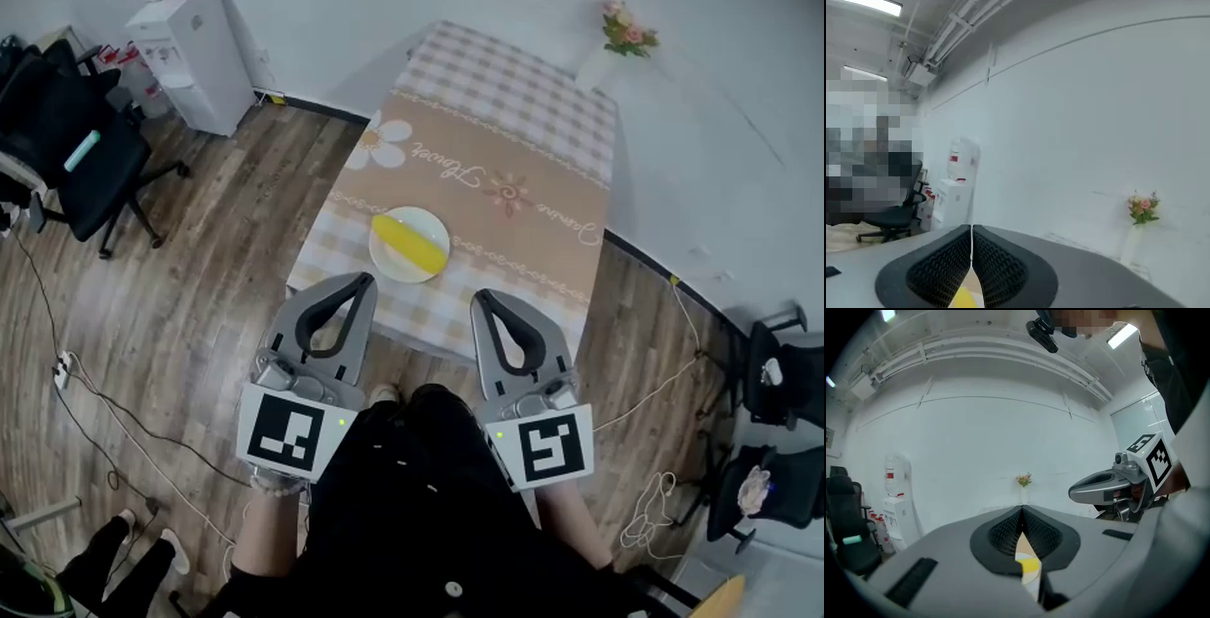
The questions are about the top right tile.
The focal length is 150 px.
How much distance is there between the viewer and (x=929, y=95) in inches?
130.57

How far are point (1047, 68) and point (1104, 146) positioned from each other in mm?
758

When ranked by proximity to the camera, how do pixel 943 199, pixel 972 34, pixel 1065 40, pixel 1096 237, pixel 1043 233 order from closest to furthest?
pixel 1096 237 → pixel 1043 233 → pixel 1065 40 → pixel 943 199 → pixel 972 34

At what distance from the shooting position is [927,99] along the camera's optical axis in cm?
338.6

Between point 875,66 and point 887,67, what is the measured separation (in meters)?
0.397

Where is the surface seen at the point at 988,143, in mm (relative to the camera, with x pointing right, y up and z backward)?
(-297, 104, -1473)

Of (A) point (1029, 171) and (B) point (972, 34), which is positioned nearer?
(A) point (1029, 171)

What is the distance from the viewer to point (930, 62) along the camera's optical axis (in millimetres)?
2108

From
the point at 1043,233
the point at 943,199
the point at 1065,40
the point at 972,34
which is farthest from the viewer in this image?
the point at 972,34

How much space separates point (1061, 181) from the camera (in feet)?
3.179

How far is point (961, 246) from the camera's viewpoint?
8.4 centimetres

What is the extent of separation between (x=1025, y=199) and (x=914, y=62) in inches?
125.29

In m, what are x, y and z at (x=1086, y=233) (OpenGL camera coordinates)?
(0.414, -0.447, -0.805)

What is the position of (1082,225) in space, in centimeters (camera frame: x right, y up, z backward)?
(39.4, -41.0, -83.1)

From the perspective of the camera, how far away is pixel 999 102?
4.813 feet

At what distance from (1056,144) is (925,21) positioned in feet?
10.176

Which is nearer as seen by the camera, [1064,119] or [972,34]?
[1064,119]

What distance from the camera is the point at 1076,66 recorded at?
99.6 cm

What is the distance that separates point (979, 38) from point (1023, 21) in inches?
39.43

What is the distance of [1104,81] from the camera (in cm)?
87.3

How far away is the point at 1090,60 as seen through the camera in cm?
93.5

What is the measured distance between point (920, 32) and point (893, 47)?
1.035m

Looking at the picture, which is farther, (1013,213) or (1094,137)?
(1013,213)
